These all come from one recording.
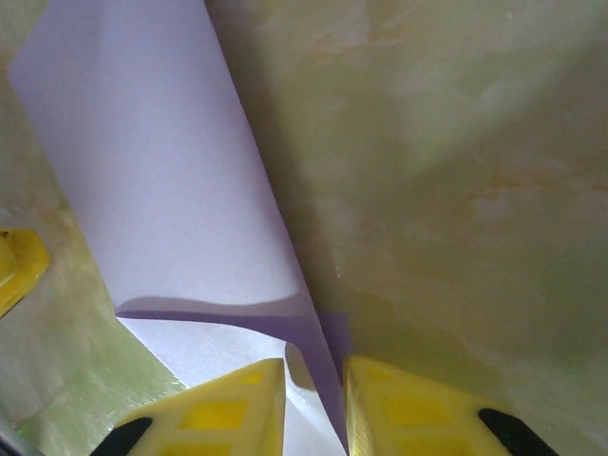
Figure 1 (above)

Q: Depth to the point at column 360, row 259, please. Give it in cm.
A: 8.9
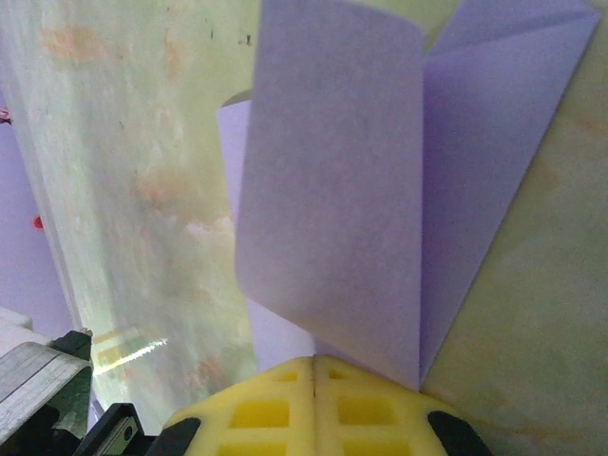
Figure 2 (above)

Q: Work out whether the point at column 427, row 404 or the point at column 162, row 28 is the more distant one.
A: point at column 162, row 28
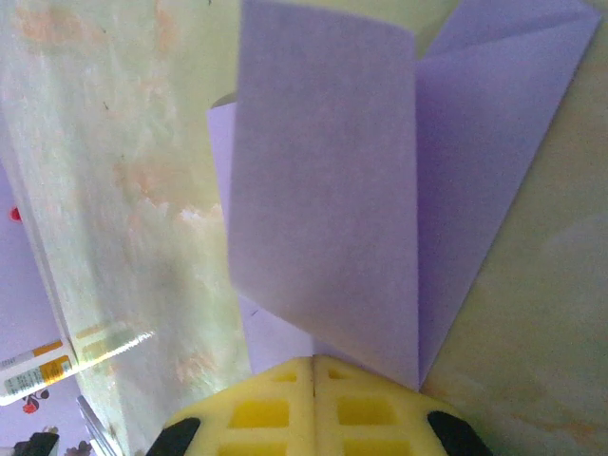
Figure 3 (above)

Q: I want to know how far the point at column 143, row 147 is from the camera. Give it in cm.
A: 13.9
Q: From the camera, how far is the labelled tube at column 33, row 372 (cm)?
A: 44.8
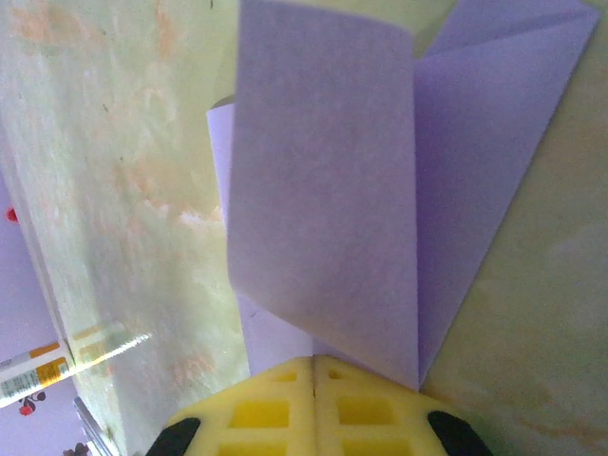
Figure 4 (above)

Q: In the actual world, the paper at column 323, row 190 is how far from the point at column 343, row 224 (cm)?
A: 0.7
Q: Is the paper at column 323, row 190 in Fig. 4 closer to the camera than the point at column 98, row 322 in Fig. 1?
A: Yes
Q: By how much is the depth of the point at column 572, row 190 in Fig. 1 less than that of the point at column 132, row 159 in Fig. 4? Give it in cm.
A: 8.5
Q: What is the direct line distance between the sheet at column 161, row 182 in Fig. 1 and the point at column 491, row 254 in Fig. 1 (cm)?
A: 9.2
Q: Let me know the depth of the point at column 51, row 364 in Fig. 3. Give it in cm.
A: 45.7
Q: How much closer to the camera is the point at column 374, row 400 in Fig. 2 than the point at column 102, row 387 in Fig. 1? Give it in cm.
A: 11.4
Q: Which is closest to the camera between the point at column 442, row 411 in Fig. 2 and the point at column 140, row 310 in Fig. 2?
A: point at column 442, row 411 in Fig. 2
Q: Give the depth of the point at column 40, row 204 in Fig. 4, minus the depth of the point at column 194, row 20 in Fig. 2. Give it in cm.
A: 24.1
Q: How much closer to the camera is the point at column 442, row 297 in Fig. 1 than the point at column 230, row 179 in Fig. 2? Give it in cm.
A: 2.5
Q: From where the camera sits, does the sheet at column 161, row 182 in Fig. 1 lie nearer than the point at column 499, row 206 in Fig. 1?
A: No
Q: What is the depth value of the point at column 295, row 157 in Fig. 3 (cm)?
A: 6.6
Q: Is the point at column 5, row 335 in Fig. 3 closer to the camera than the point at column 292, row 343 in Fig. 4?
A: No
